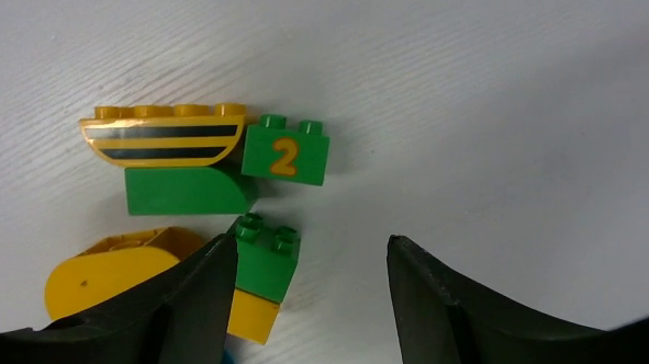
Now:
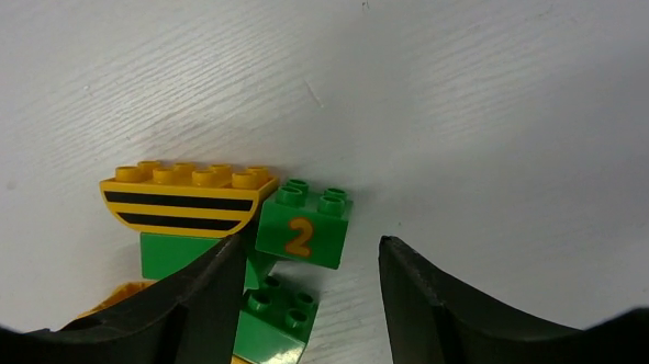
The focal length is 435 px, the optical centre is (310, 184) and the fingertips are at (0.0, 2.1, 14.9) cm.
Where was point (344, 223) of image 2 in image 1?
[326, 140]
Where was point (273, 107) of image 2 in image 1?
[247, 48]
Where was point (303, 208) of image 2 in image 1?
[286, 130]
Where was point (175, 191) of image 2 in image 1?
[158, 122]
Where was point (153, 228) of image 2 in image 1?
[137, 162]
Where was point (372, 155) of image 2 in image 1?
[344, 87]
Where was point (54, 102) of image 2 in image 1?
[19, 55]
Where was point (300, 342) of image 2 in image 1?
[290, 263]
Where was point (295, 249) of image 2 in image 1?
[281, 169]
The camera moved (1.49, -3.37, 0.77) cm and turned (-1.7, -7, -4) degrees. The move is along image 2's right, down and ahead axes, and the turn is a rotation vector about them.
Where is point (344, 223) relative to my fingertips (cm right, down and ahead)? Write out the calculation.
Same point in image 1: (326, 140)
Lens distortion: small
Without the rotation = (326, 140) rotated by (1.7, 7, 4) degrees = (383, 129)
Disparity in y = 129 - 223 = -94 px
Pixels from centre = 129 - 184 = -55 px
Depth = (focal length * move down - pixels from centre * move ahead) / disparity = (435 * (-3.37) - (-55) * 0.77) / (-94) = (-1465.95 - (-42.35)) / (-94) = -1423.6 / (-94) = 15.1 cm
Right of the camera = (x - centre x) * depth / focal length = (344 - 310) * 15.1 / 435 = 1.2 cm
Down from the camera = (y - centre y) * depth / focal length = (223 - 184) * 15.1 / 435 = 1.4 cm
Offset = (right, down, depth) - fingertips = (1.2, 1.4, 15.1) - (0.0, 2.1, 14.9) = (1.2, -0.7, 0.2) cm
Would the fingertips close on that exact spot? maybe
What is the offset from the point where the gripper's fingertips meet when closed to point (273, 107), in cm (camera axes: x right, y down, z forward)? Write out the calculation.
Same point in image 1: (247, 48)
Lens distortion: small
Without the rotation = (247, 48) rotated by (1.7, 7, 4) degrees = (310, 33)
Disparity in y = 33 - 107 = -74 px
Pixels from centre = 33 - 184 = -151 px
Depth = (focal length * move down - pixels from centre * move ahead) / disparity = (435 * (-3.37) - (-151) * 0.77) / (-74) = (-1465.95 - (-116.27)) / (-74) = -1349.68 / (-74) = 18.2 cm
Right of the camera = (x - centre x) * depth / focal length = (273 - 310) * 18.2 / 435 = -1.5 cm
Down from the camera = (y - centre y) * depth / focal length = (107 - 184) * 18.2 / 435 = -3.2 cm
Offset = (right, down, depth) - fingertips = (-1.5, -3.2, 18.2) - (0.0, 2.1, 14.9) = (-1.5, -5.3, 3.3) cm
Would the fingertips close on that exact spot? no
